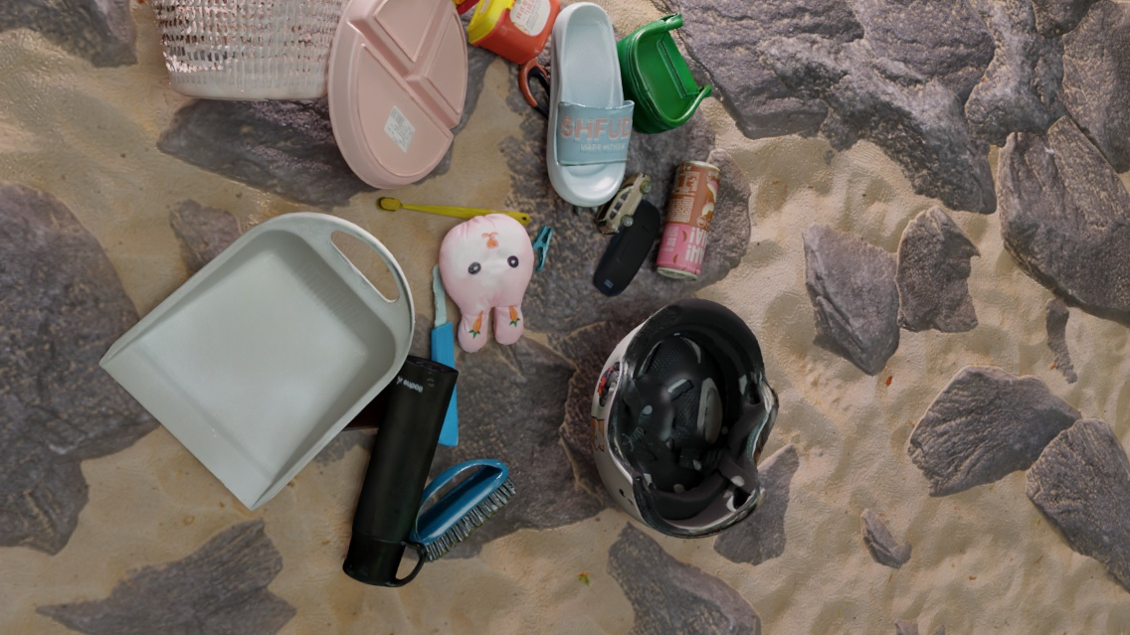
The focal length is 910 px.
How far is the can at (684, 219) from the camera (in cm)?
117.0
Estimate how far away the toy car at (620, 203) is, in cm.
113.8
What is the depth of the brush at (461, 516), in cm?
104.1
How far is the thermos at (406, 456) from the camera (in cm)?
99.1
